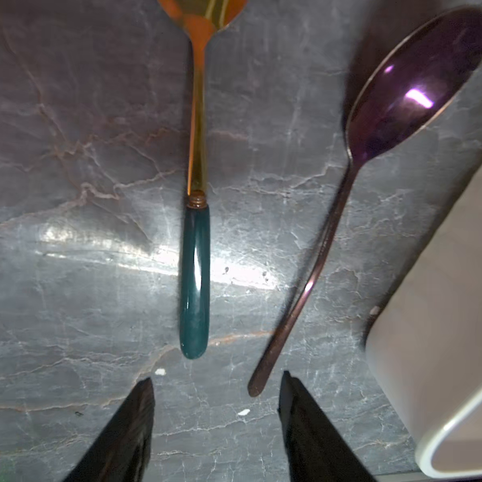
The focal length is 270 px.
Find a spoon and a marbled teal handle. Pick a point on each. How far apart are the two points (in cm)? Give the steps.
Spoon: at (410, 89), depth ≈ 10.1 cm
Marbled teal handle: at (195, 243), depth ≈ 12.0 cm
Difference across the image ≈ 9.8 cm
Depth difference = 12.0 - 10.1 = 1.9 cm
Total distance = √(difference across the image² + depth difference²) = √(9.8² + 1.9²) = 10.0 cm
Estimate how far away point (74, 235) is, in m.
0.116
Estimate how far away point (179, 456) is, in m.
0.212
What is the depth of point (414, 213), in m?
0.149
